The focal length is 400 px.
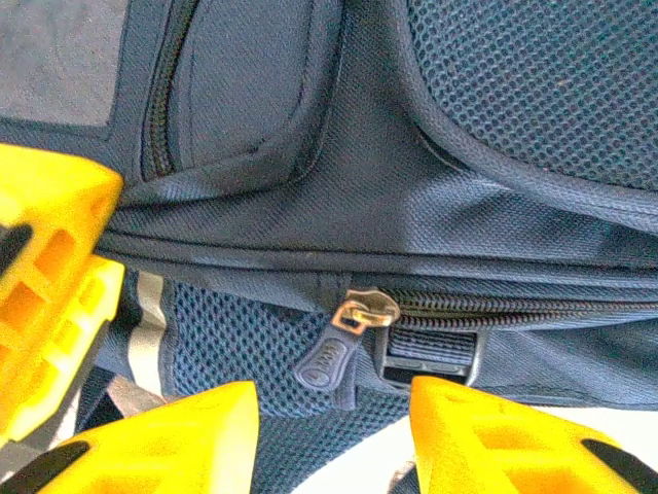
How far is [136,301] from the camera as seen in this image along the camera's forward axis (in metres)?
0.129

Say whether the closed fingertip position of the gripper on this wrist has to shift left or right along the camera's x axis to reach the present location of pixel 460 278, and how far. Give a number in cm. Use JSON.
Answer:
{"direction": "right", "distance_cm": 3.3}

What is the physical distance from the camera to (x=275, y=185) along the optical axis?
11.2 cm

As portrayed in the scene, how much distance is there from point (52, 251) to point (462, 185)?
95mm

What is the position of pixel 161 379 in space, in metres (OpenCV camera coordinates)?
(-0.054, 0.042, 0.127)

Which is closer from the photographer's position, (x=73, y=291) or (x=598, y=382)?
(x=73, y=291)

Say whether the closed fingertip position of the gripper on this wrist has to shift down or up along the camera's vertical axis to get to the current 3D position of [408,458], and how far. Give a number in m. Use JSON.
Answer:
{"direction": "down", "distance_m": 0.065}

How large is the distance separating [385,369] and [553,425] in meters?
0.053

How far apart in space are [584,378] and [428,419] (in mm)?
68

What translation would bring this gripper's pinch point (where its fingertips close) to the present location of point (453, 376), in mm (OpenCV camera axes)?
(34, 1, 21)

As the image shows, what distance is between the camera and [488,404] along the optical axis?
7.6 centimetres

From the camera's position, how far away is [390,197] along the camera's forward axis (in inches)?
4.03

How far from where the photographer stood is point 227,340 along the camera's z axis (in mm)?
121

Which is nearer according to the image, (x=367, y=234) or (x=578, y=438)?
(x=578, y=438)

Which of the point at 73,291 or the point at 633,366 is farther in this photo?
the point at 633,366

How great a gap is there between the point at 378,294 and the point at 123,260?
7.0 cm

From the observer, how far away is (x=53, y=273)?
86 mm

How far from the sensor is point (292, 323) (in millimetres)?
118

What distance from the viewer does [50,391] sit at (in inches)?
3.49

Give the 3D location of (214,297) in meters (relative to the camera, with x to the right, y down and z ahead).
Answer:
(-0.035, 0.015, 0.121)

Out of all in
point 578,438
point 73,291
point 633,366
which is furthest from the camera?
point 633,366

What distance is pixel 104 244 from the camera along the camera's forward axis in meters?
0.107

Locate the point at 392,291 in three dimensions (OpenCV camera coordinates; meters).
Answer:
(0.016, 0.012, 0.107)

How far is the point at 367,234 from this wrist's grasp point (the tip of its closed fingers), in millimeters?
41

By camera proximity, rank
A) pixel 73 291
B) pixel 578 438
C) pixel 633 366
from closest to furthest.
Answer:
pixel 578 438 < pixel 73 291 < pixel 633 366

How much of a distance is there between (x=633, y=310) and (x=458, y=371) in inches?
1.90

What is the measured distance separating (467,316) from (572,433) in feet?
0.142
